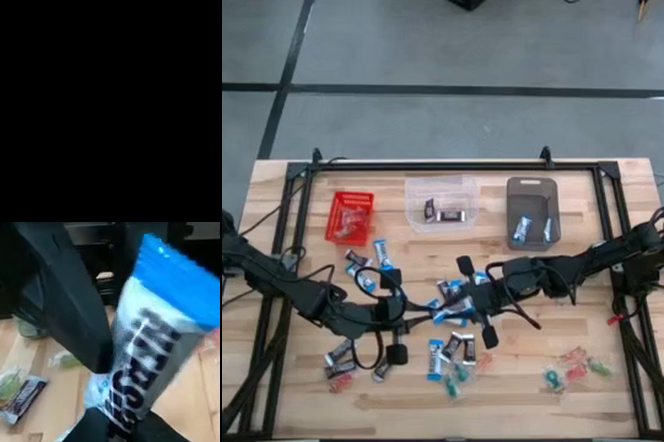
Which is the more distant of the spot at pixel column 5, row 377 and the blue-and-white candy at column 154, row 343? the spot at pixel column 5, row 377
Which is the more distant of the spot at pixel column 8, row 244 and the spot at pixel column 51, row 380? the spot at pixel column 51, row 380
Which is the more distant of the spot at pixel column 105, row 420 and the spot at pixel column 22, row 298? the spot at pixel column 22, row 298
